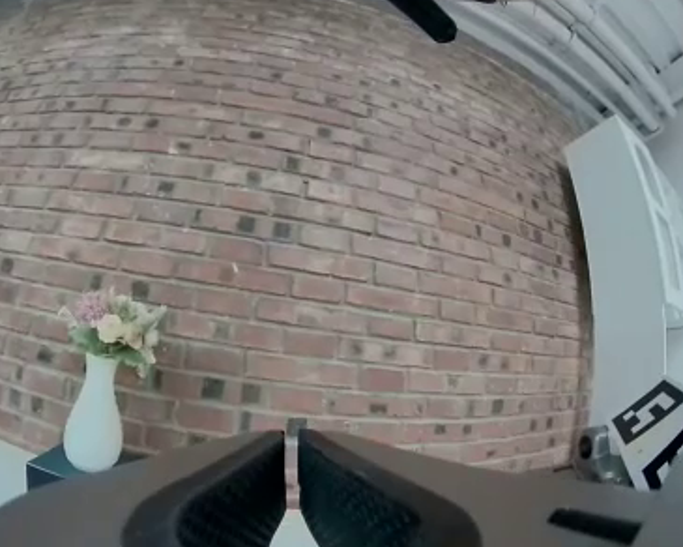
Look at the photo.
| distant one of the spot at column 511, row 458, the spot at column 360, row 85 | the spot at column 360, row 85 |
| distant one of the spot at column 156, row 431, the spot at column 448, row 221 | the spot at column 448, row 221 |
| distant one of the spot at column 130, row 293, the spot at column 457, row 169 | the spot at column 457, row 169 |
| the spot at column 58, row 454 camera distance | 295mm |
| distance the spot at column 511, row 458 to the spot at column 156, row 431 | 947mm |
